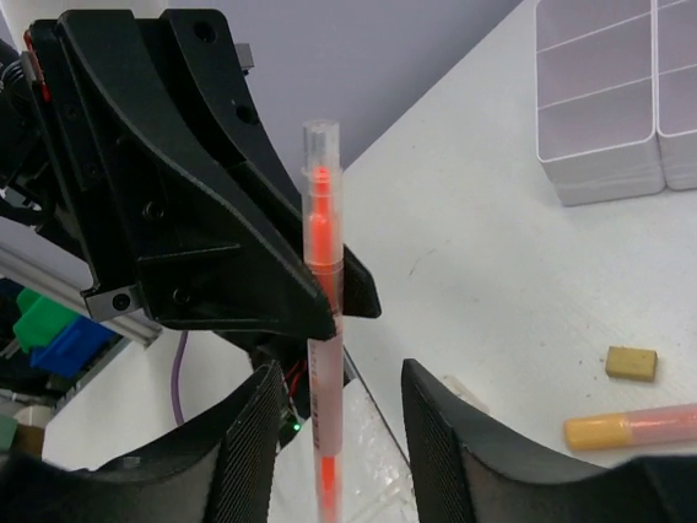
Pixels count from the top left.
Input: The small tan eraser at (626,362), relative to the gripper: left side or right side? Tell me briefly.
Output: Hmm, right.
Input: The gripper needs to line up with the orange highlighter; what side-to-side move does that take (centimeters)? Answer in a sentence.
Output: That's 0.4 centimetres left.
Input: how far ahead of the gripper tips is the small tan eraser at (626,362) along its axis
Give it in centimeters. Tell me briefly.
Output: Roughly 11.8 centimetres.
